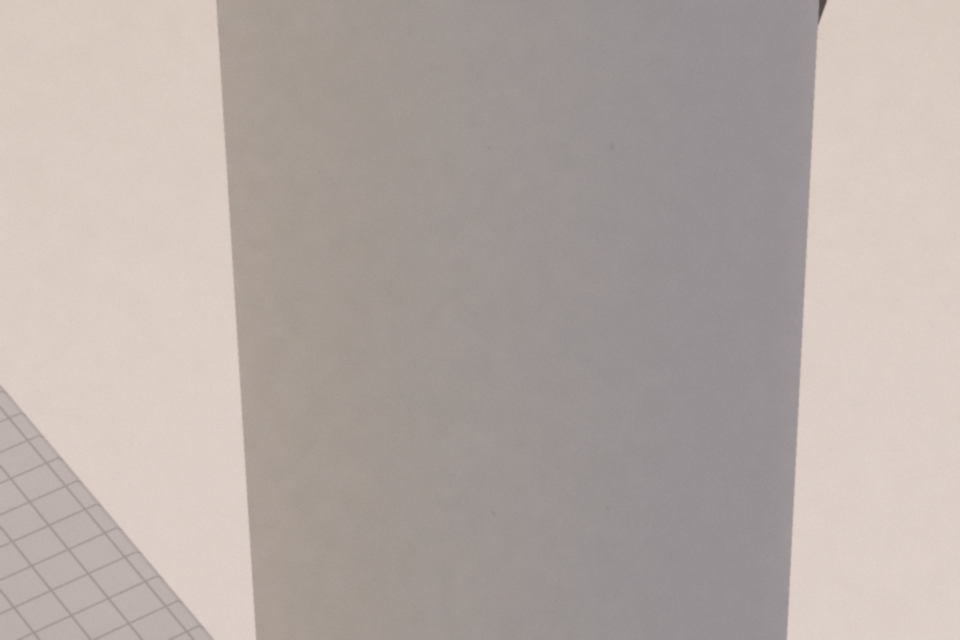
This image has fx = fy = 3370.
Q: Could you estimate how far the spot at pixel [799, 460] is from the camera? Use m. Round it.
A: 2.4
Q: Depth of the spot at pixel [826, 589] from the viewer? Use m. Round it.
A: 2.3
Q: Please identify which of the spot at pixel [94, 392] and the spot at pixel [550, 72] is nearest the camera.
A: spot at pixel [550, 72]
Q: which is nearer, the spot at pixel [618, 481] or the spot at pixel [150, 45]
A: spot at pixel [618, 481]
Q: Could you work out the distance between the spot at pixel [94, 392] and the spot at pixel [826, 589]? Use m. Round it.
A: 0.6
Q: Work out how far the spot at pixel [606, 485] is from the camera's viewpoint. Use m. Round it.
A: 0.4
